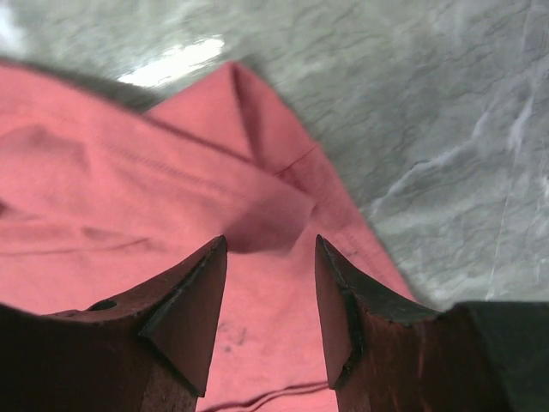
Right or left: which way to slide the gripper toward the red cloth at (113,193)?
Left.
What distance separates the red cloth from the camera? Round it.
16 cm.
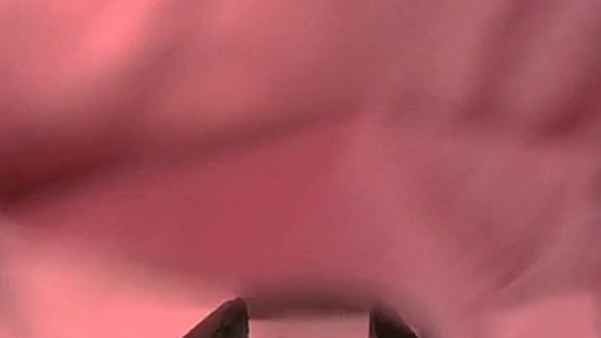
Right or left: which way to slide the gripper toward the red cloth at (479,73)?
Right.
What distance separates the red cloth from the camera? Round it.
13 cm.
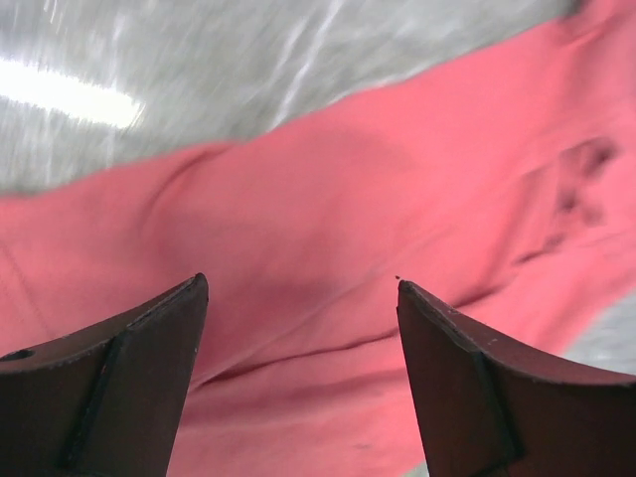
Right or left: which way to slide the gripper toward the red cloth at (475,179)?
Right.
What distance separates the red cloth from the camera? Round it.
27 cm.
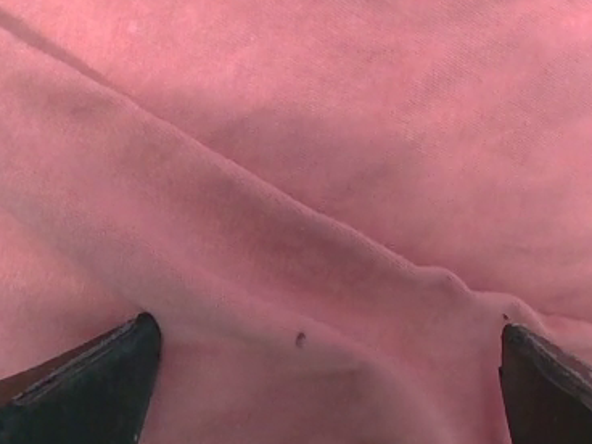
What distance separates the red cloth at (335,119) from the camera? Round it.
15 cm.
